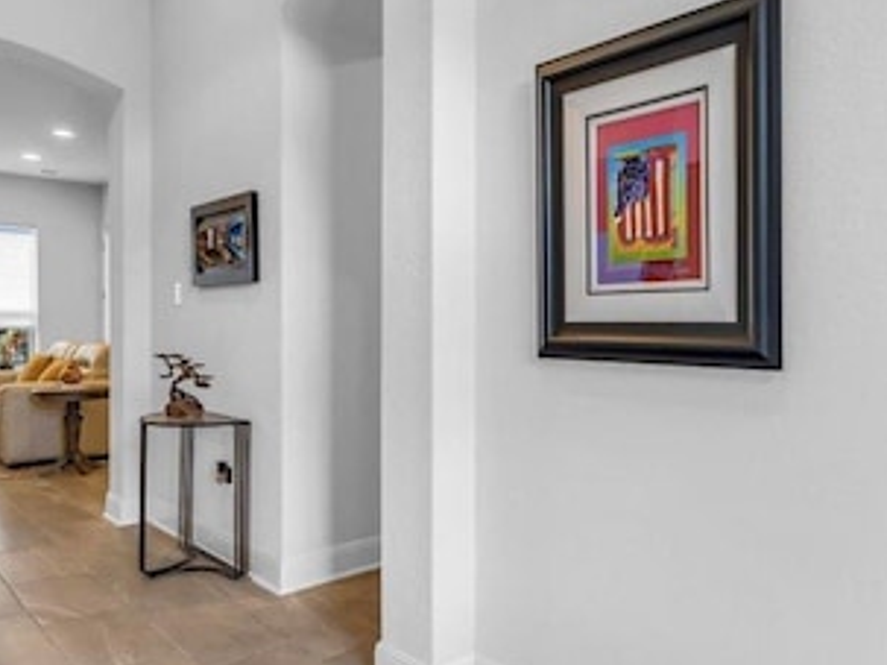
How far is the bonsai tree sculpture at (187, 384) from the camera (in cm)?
353.7
